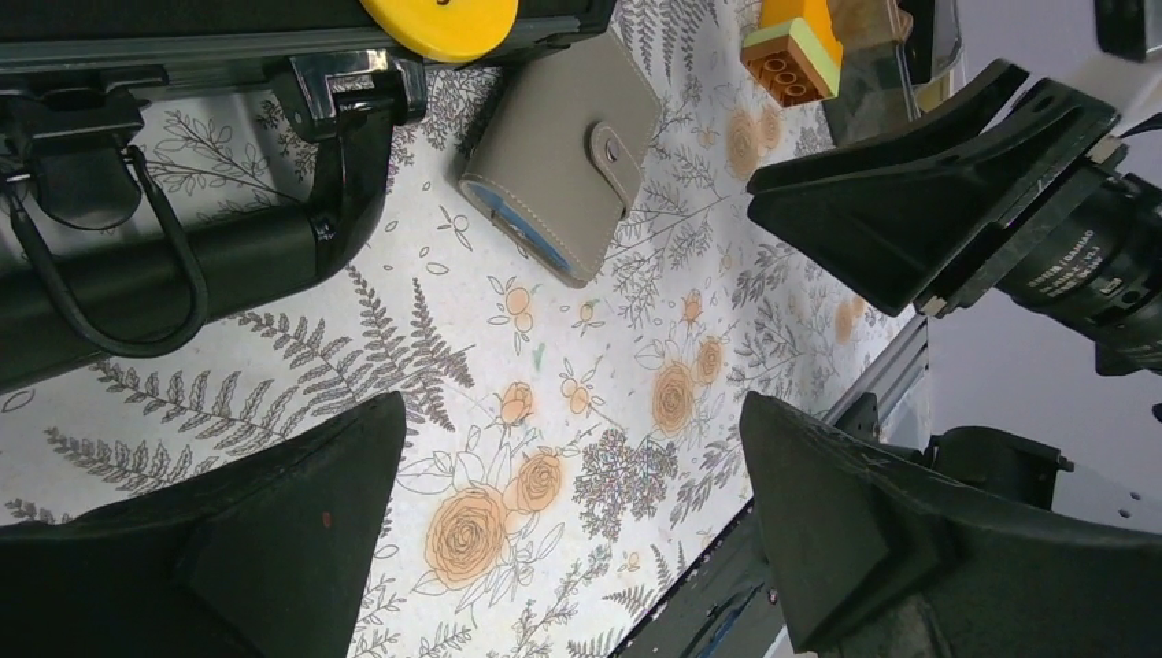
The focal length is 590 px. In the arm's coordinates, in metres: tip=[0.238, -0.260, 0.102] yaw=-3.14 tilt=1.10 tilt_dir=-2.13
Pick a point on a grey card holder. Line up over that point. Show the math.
Grey card holder: pixel (550, 178)
Going straight down, the gripper lands at: (393, 382)
Offset right in the picture: about 0.054 m
Offset up in the picture: about 0.079 m
Picture right, in the arm's axes = (cos(yaw), sin(yaw)) = (cos(-3.14), sin(-3.14)) = (-1.000, -0.002)
Picture up, in the arm's axes = (-sin(yaw), cos(yaw)) = (0.002, -1.000)
Move = offset right * picture right + offset up * picture up = 0.054 * (-1.000, -0.002) + 0.079 * (0.002, -1.000) = (-0.054, -0.079) m
Target = tip + move = (0.238, -0.260) + (-0.054, -0.079) = (0.184, -0.339) m
Distance to move = sqrt((-0.054)^2 + (-0.079)^2) = 0.096 m
Lined up before the move (within 0.02 m)? 0.096 >= 0.02, so no
